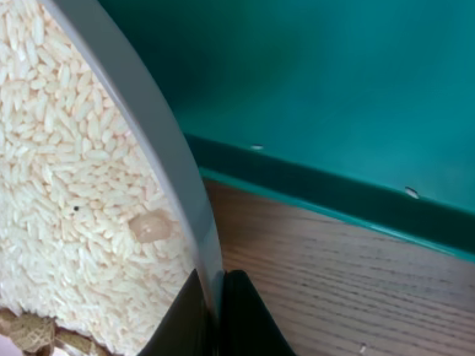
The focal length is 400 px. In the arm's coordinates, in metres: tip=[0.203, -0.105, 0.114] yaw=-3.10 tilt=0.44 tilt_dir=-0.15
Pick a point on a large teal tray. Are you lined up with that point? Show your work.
Large teal tray: at (378, 58)
Going straight down, the gripper lands at: (320, 133)
Gap right in the picture ~ 0.022 m
Gap up in the picture ~ 0.039 m
Picture right, in the arm's axes = (cos(yaw), sin(yaw)) = (cos(-3.10), sin(-3.10)) = (-0.999, -0.042)
Picture up, in the arm's axes = (-sin(yaw), cos(yaw)) = (0.042, -0.999)
Move = gap right * picture right + gap up * picture up = 0.022 * (-0.999, -0.042) + 0.039 * (0.042, -0.999) = (-0.020, -0.040) m
Target = tip + move = (0.203, -0.105) + (-0.020, -0.040) = (0.183, -0.145) m
Length of the move = sqrt((-0.020)**2 + (-0.040)**2) = 0.045 m
Lined up (within 0.02 m)? 0.045 >= 0.02, so no
